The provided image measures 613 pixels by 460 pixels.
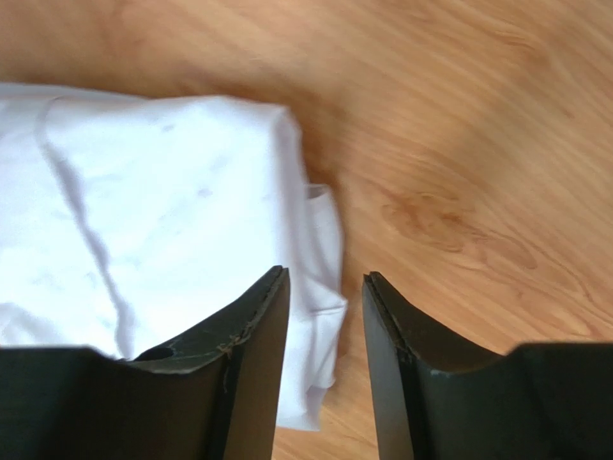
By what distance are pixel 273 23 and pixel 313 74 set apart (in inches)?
1.13

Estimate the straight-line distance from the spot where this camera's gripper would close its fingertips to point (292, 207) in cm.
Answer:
5.9

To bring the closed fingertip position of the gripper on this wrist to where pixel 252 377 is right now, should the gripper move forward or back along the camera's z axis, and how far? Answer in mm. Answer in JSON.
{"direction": "back", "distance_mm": 59}

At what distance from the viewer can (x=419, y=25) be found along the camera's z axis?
17.0cm

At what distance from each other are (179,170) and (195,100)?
35 mm

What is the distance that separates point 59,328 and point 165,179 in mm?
167

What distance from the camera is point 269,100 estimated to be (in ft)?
0.675

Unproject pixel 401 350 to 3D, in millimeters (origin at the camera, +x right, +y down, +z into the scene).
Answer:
(18, 22, 76)

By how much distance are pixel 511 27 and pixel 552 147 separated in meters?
0.054

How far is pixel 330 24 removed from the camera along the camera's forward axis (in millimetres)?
181

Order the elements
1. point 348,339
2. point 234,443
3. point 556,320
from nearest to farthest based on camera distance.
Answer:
point 234,443
point 556,320
point 348,339

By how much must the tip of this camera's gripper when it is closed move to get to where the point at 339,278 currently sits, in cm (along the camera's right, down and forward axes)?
(1.2, 1.1, 8.5)

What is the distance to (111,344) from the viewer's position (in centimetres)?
28.2

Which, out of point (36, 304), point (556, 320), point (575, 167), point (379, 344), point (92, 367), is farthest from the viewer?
point (36, 304)

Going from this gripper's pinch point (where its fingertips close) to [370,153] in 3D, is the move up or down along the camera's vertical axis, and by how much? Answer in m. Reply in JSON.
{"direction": "up", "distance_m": 0.055}

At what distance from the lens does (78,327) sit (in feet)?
0.952

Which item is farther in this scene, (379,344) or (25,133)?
(25,133)

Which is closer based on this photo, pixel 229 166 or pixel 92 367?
pixel 92 367

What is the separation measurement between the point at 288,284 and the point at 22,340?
27.5 cm

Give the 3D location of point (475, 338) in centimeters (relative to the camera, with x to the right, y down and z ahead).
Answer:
(9.8, 6.3, 23.4)

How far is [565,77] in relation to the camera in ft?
0.530

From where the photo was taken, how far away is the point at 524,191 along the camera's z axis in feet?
0.616

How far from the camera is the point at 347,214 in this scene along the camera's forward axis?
0.222 meters

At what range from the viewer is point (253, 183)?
19.4 cm

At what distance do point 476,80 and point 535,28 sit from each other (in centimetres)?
2.8

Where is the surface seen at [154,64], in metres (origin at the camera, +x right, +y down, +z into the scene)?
(-0.078, -0.086, 0.216)

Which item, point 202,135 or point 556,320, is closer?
point 202,135
